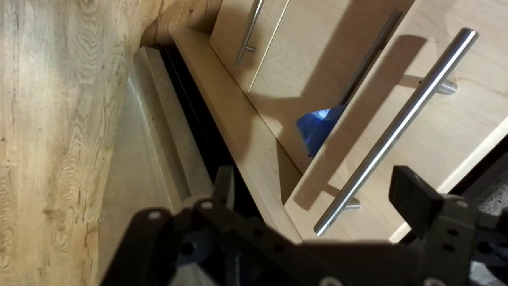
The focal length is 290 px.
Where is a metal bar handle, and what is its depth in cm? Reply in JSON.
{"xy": [466, 37], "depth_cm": 18.7}
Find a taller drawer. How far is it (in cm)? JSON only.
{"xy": [237, 54], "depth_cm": 58.8}
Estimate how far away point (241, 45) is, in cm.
58.0
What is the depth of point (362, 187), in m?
0.27
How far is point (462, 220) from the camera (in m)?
0.10
